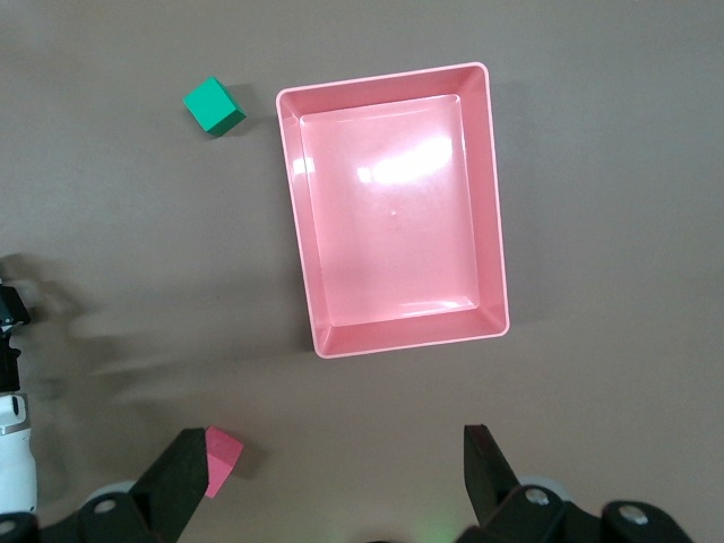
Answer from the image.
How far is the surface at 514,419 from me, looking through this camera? Roughly 65.7 centimeters from the viewpoint.
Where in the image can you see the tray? 487,203
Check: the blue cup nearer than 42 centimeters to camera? I don't see any blue cup in this image.
